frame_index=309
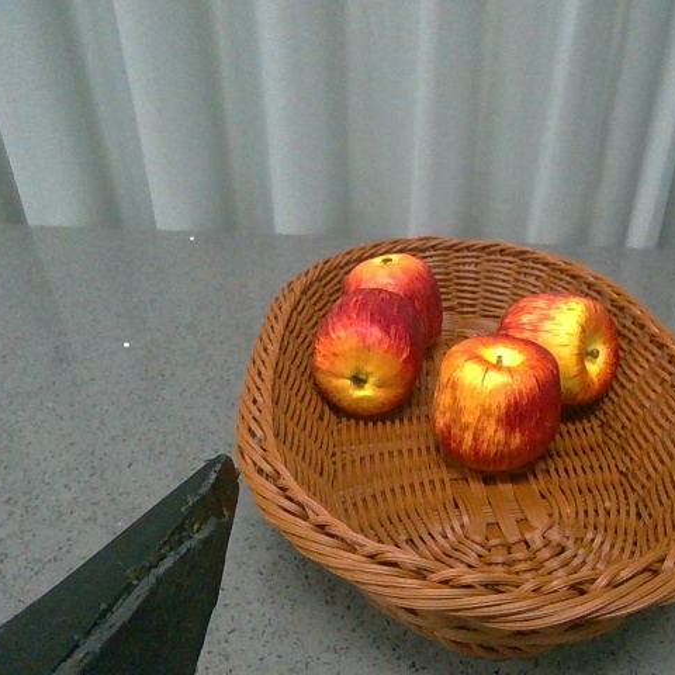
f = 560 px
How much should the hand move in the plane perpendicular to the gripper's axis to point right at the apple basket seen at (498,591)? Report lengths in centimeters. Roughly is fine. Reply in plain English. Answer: Just 2 cm to the right and 8 cm down.
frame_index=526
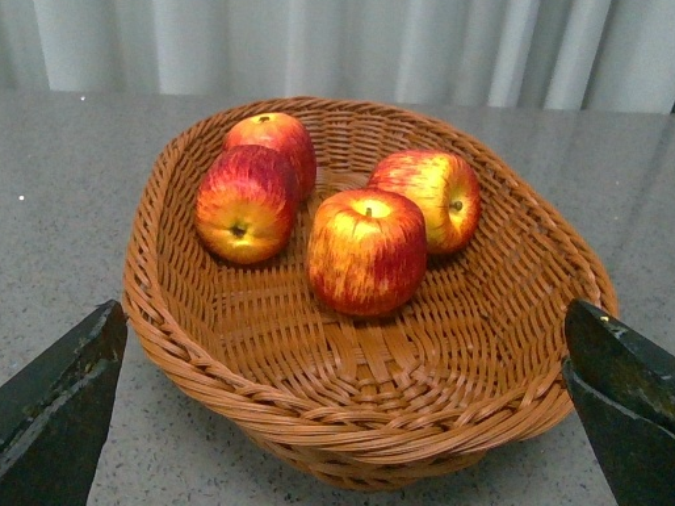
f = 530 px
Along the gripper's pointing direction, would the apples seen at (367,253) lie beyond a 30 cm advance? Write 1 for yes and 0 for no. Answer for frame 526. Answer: 0
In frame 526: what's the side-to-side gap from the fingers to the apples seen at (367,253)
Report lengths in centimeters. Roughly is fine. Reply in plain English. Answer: 3 cm to the right, more or less.
